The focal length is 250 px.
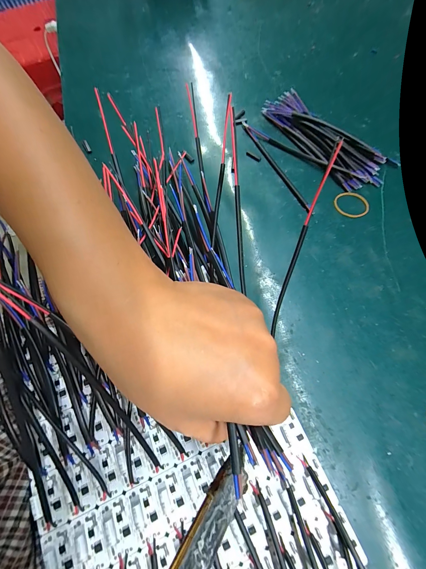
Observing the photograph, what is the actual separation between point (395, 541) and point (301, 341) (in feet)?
0.476

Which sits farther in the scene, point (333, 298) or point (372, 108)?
point (372, 108)

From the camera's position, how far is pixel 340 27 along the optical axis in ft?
1.200

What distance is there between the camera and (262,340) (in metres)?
0.129

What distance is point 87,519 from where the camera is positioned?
0.173 m

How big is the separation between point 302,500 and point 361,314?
0.499 feet

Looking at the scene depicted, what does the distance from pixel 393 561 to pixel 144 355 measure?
0.743ft

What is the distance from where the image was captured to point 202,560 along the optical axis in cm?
11.7

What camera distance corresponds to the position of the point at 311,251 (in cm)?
24.2

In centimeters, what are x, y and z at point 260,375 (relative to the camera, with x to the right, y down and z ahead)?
(2.2, 4.3, 11.6)

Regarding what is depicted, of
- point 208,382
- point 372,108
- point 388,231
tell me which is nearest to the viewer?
point 208,382

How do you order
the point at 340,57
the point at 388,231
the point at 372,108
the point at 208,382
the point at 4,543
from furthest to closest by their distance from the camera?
the point at 340,57, the point at 372,108, the point at 388,231, the point at 4,543, the point at 208,382

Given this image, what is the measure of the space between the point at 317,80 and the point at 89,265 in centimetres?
38.7

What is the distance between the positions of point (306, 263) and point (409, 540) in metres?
0.214

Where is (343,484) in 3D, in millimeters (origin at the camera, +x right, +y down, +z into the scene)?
(96, 147, 182)

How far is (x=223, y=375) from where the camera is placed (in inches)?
4.50

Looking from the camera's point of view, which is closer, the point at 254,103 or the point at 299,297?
the point at 299,297

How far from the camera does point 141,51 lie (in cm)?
34.2

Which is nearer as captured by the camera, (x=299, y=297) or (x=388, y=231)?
(x=299, y=297)

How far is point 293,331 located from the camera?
219 millimetres

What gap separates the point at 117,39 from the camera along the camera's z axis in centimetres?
35.7

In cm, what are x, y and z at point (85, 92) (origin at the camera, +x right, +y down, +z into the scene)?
(-15.8, -23.7, 30.7)

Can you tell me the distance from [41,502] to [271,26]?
0.596 meters
